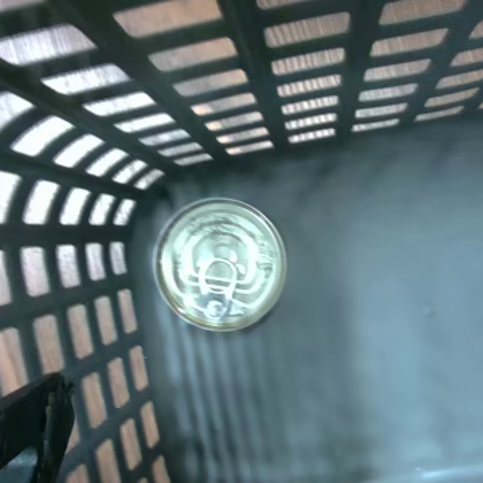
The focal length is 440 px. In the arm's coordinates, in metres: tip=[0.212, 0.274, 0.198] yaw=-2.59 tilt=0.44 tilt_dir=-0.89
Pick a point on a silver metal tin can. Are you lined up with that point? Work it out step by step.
Silver metal tin can: at (218, 248)
Spot straight below the gripper: (307, 290)
Gap right in the picture ~ -0.052 m
Gap up in the picture ~ 0.026 m
Picture right, in the arm's axes = (cos(yaw), sin(yaw)) = (cos(-2.59), sin(-2.59)) = (-0.852, -0.524)
Picture up, in the arm's axes = (-sin(yaw), cos(yaw)) = (0.524, -0.852)
Move = gap right * picture right + gap up * picture up = -0.052 * (-0.852, -0.524) + 0.026 * (0.524, -0.852) = (0.058, 0.005) m
Target = tip + move = (0.212, 0.274) + (0.058, 0.005) = (0.270, 0.279) m
Length of the move = sqrt(0.058**2 + 0.005**2) = 0.058 m
Lined up (within 0.02 m)? 0.058 >= 0.02, so no
